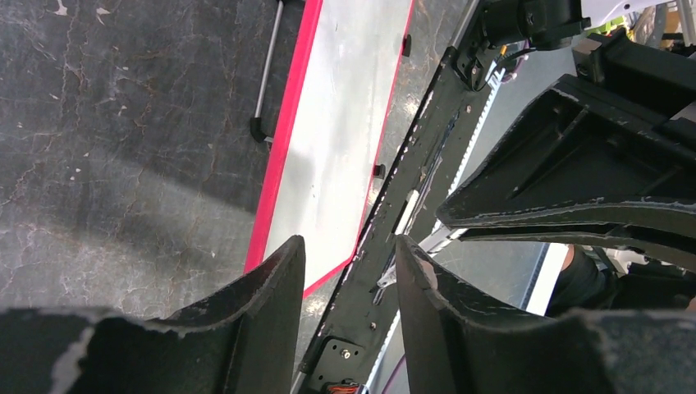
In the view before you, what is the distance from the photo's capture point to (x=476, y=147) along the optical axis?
57.5cm

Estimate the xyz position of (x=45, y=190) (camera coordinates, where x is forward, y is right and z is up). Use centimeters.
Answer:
(26.9, -23.6, 0.6)

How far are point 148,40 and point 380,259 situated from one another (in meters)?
0.36

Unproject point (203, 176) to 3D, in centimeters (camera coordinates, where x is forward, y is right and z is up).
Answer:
(33.5, -14.2, 2.1)

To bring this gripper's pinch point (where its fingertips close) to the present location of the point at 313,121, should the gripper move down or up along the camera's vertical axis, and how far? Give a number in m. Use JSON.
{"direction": "up", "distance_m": 0.062}

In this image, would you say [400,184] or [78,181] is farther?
[400,184]

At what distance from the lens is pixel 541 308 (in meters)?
0.78

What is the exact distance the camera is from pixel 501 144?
17.0 centimetres

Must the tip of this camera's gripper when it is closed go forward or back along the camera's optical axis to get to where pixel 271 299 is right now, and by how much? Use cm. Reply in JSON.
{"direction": "back", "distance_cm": 6.4}

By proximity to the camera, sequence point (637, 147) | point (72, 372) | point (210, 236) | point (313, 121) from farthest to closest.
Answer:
point (210, 236)
point (313, 121)
point (637, 147)
point (72, 372)

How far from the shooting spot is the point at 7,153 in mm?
254

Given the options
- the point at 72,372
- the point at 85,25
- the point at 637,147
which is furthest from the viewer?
the point at 85,25

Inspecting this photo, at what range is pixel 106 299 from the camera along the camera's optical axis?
30.2 cm

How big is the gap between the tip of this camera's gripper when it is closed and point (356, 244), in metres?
0.30

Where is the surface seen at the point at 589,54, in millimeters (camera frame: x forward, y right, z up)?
(141, 95, 58)

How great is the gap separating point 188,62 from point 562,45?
0.45 m

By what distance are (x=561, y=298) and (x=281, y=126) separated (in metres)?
1.10

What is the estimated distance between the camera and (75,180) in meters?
0.28

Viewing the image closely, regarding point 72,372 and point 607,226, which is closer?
point 72,372

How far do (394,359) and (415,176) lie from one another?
0.907 feet

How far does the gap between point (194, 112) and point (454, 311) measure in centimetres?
31.6

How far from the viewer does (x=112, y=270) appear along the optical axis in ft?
0.99

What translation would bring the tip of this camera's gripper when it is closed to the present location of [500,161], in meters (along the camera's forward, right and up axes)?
(0.024, 0.074, 0.037)

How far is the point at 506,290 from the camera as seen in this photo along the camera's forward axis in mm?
697

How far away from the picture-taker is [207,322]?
0.218 feet

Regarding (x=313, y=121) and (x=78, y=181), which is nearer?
(x=313, y=121)

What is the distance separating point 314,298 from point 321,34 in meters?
0.32
